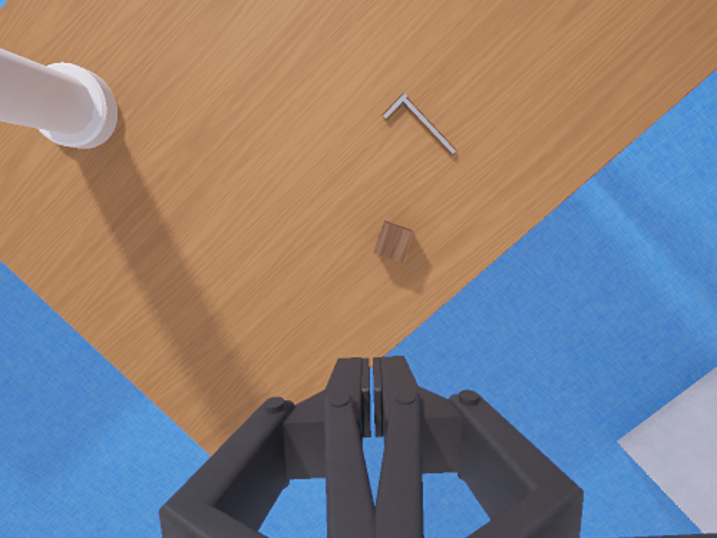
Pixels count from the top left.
Depth of the point at (15,451) from the viewer?
roughly 1.683 metres
How far into the scene is the hex key at (420,119), counting from the camera?
roughly 0.397 metres
What distance separates the block at (393,241) from the point at (19,2)?
roughly 0.501 metres
Tell me the depth offset from the point at (19,2) to the point at (706,336).
roughly 0.916 metres
Could you work out the distance between the hex key at (420,119) and the point at (706,336)?
roughly 1.654 metres
Any idea how far the point at (15,451) is from the point at (15,300)?
roughly 0.680 metres
From this vantage point, how far off is the block at (393,241)?
roughly 0.396 metres
Estimate the distance from the camera to the point at (294,527).
roughly 1.648 metres
